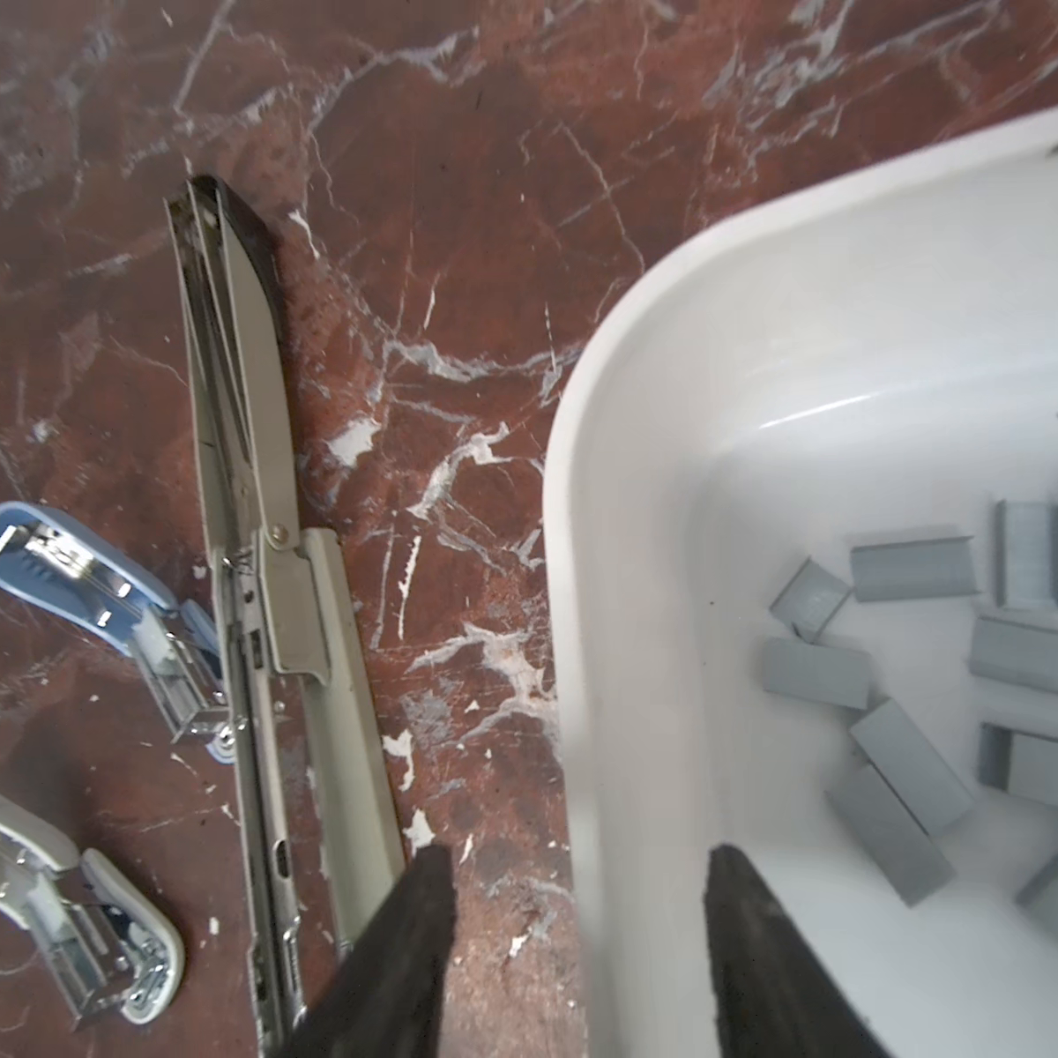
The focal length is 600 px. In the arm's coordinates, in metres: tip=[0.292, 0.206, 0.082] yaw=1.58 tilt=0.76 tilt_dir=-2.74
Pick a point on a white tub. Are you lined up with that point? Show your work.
White tub: pixel (942, 332)
Spot straight below the gripper: (582, 859)
Offset right in the picture ≈ 0.079 m
Offset up in the picture ≈ 0.105 m
Picture right, in the arm's axes = (cos(yaw), sin(yaw)) = (cos(1.58), sin(1.58)) = (-0.009, 1.000)
Picture up, in the arm's axes = (-sin(yaw), cos(yaw)) = (-1.000, -0.009)
Move = offset right · picture right + offset up · picture up = 0.079 · (-0.009, 1.000) + 0.105 · (-1.000, -0.009) = (-0.106, 0.078) m
Goal = tip + move = (0.292, 0.206) + (-0.106, 0.078) = (0.186, 0.284) m
Length of the move = √((-0.106)² + 0.078²) = 0.132 m
Lined up (within 0.02 m)? 0.132 ≥ 0.02, so no
